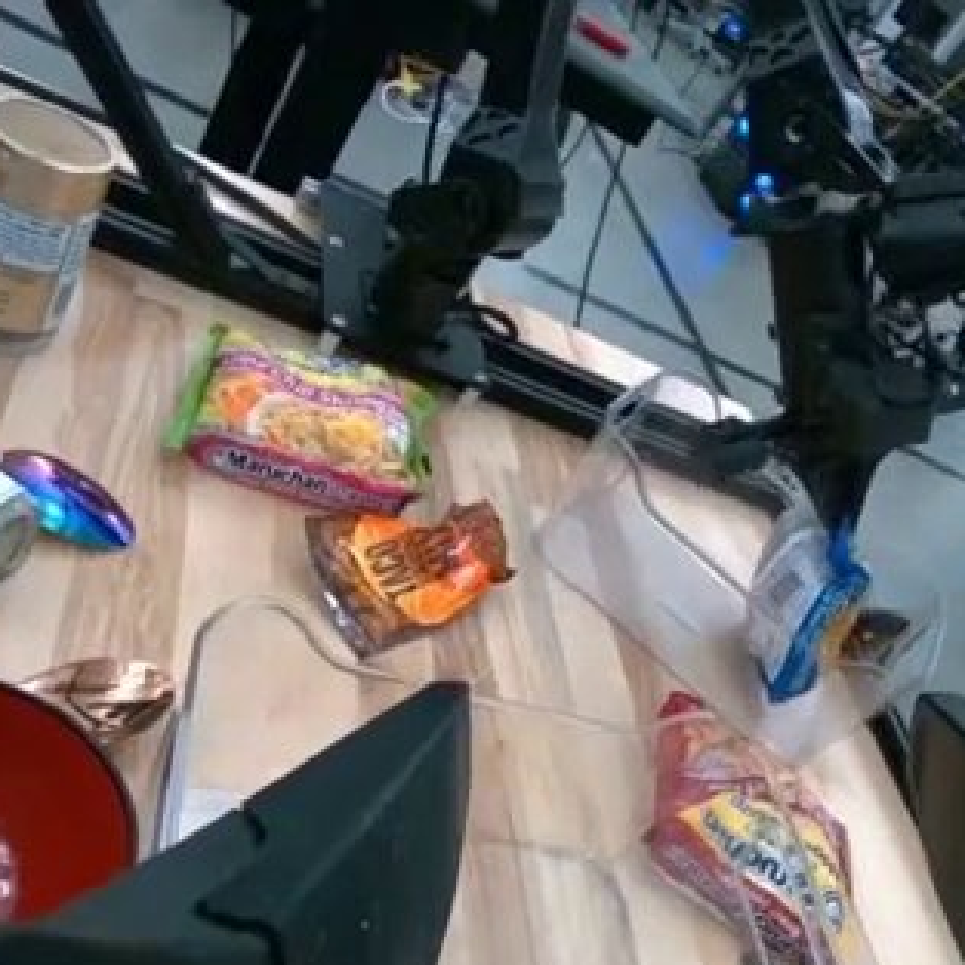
A ruler laid along the packet at x=297, y=417 would read about 137mm.
The distance between the lens and the packet at x=297, y=417 is 546mm.
